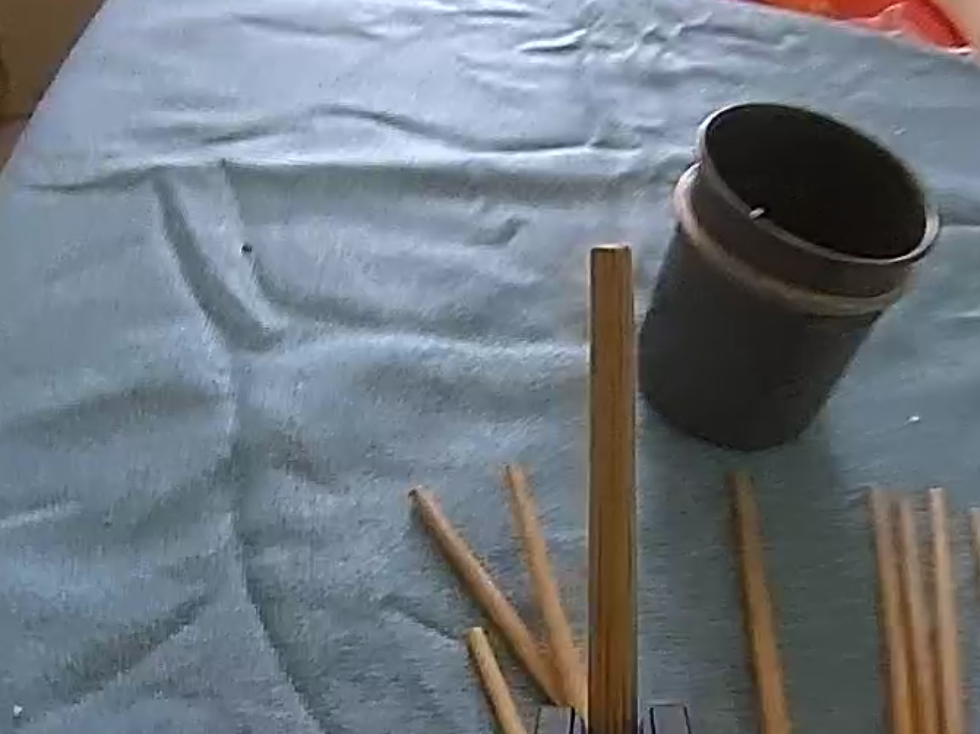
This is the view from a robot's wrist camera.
### Estimate the width of the dark cylindrical holder at pixel <786, 268>: is it below 10 cm? (yes/no)
yes

### To get to the blue cloth at pixel <152, 690> in this view, which way must the dark cylindrical holder at pixel <786, 268> slide, left or right?
left

### Considering only the image's vertical axis, to reach the blue cloth at pixel <152, 690>, which way does the dark cylindrical holder at pixel <786, 268> need to move?
down

